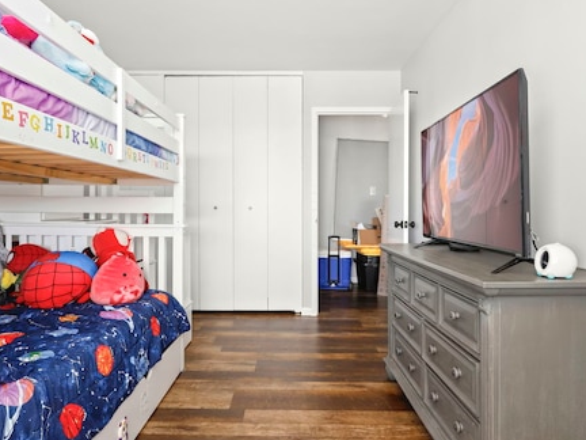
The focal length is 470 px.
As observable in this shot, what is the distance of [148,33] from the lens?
11.1 feet

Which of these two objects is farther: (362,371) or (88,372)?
(362,371)

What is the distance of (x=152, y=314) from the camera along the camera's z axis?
2.23 m

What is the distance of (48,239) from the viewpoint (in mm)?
2906

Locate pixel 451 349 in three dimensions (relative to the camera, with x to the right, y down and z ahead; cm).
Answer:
(57, 47, 171)

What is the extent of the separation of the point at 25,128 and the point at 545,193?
1.86 m

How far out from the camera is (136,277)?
228 cm

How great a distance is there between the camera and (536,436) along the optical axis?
1.39 meters

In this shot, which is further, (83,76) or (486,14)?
(486,14)

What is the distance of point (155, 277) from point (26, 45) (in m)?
1.99

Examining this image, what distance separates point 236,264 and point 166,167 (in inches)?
69.9

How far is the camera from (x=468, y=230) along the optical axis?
208cm

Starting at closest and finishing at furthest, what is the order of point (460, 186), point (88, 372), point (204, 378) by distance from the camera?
point (88, 372)
point (460, 186)
point (204, 378)

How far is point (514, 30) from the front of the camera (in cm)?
216

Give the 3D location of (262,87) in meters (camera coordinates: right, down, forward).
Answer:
(-0.29, -1.22, 4.30)

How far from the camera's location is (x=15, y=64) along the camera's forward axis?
1199mm

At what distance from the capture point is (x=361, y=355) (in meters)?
3.10

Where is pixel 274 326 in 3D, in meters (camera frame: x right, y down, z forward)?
(-0.15, 0.87, 3.83)

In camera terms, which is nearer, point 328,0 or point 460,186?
point 460,186

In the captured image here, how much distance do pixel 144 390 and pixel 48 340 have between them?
57 cm

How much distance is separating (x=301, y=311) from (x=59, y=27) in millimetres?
3314

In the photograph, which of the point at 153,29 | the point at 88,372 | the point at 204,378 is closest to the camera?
the point at 88,372

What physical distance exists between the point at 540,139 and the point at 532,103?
0.59ft
